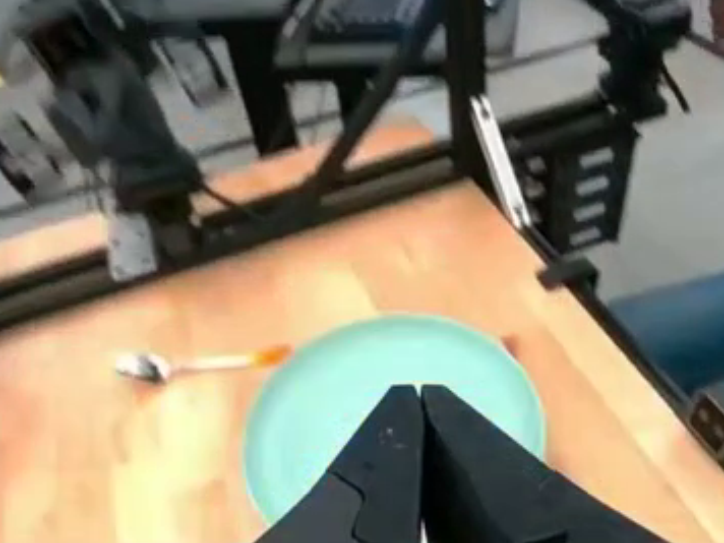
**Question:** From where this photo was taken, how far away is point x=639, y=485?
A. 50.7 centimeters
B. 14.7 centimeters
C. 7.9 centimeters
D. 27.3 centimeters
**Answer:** A

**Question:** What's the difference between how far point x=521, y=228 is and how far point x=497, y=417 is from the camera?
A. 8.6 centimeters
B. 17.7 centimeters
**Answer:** B

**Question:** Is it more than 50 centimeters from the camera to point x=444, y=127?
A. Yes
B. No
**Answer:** A

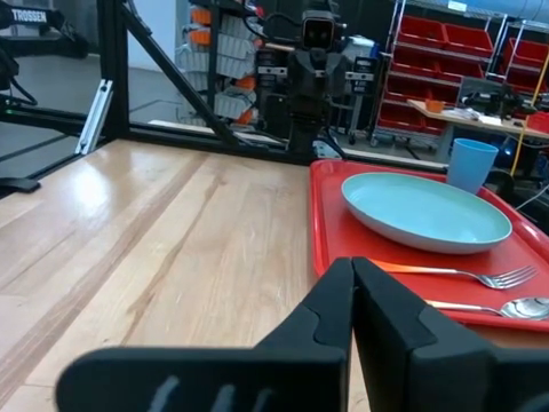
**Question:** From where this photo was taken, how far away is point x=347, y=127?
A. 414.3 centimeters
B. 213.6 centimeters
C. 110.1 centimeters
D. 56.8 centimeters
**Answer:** A

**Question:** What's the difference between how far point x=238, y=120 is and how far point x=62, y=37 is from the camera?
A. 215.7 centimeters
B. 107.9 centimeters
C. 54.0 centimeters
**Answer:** A

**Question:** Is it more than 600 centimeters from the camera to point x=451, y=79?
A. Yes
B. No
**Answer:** B

